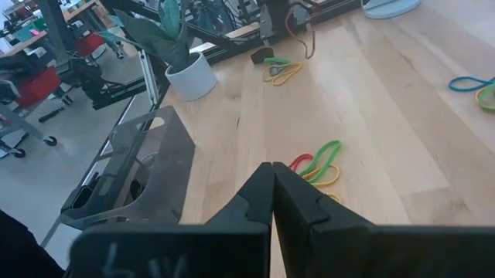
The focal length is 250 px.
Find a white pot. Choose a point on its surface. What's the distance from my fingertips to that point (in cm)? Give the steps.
Where the fingertips would meet: pixel (270, 180), depth ≈ 10.9 cm
White pot: pixel (193, 81), depth ≈ 54.7 cm
Forward = object depth - fingertip depth = 54.7 - 10.9 = 43.8 cm
Right of the fingertips ≈ -12.4 cm
Down from the fingertips ≈ -14.1 cm
Straight-line distance = √(forward² + right² + down²) = √(43.8² + (-12.4)² + (-14.1)²) = 47.7 cm
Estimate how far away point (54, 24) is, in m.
0.675
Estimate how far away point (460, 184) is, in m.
0.233
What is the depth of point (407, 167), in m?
0.266
